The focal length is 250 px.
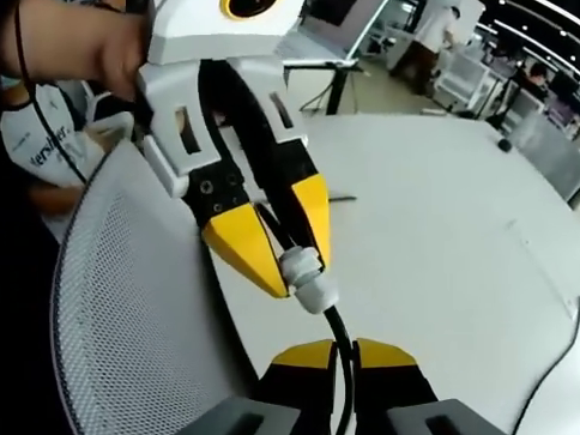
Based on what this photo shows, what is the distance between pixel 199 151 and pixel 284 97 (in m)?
0.060

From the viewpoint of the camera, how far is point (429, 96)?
274.6 cm

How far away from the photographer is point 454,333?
26.1 cm

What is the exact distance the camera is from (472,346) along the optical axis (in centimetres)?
24.7

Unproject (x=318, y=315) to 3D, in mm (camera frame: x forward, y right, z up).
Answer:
(276, 30, -113)

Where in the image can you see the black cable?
[339, 333]

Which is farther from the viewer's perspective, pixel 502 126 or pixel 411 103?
pixel 411 103

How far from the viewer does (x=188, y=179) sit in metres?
0.102

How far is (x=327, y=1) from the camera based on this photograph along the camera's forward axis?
499mm

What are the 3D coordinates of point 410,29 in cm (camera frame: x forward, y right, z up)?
(350.1, 212.5, 370.3)

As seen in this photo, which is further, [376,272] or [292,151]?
[376,272]

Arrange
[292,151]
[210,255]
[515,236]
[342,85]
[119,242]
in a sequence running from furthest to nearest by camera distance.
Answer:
[342,85]
[515,236]
[210,255]
[119,242]
[292,151]

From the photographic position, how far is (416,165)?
0.493 m

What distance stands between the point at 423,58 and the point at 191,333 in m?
3.694

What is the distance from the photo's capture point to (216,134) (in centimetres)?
10.9

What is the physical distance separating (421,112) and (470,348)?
2876 mm

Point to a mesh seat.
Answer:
(136, 339)

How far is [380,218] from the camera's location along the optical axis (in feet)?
1.254

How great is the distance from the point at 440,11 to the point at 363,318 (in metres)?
3.688
